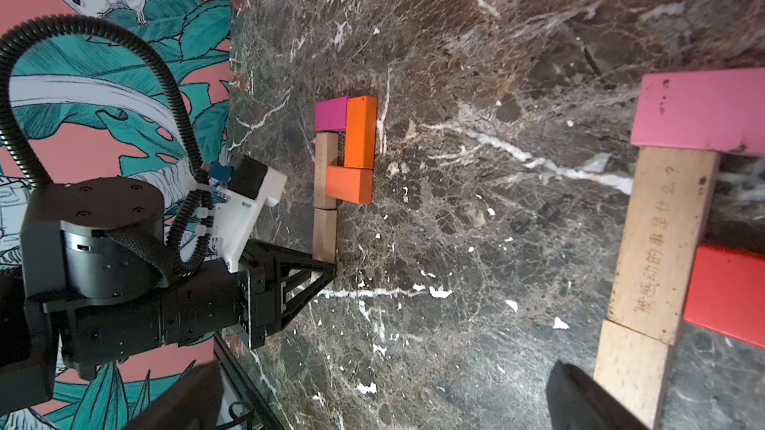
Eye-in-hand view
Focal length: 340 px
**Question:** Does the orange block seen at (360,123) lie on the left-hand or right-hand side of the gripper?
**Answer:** left

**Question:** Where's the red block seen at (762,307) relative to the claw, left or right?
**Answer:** right

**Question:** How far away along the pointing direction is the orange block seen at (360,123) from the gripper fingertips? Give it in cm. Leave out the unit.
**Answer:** 23.6

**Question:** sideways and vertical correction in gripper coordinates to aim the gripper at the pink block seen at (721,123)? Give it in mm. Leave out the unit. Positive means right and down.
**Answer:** (128, -50)

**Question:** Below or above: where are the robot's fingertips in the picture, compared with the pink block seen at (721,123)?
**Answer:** below

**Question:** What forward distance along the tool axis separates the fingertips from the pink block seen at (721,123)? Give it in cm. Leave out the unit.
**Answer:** 6.4

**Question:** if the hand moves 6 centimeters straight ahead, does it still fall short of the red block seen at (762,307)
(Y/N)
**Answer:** N

